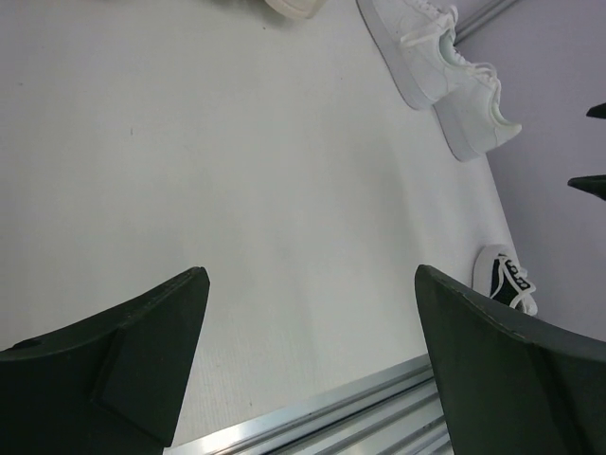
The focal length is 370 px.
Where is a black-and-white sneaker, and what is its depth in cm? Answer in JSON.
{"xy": [499, 279], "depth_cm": 58.2}
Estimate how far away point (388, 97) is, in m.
0.634
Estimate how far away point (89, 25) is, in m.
0.340
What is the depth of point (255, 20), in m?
0.481
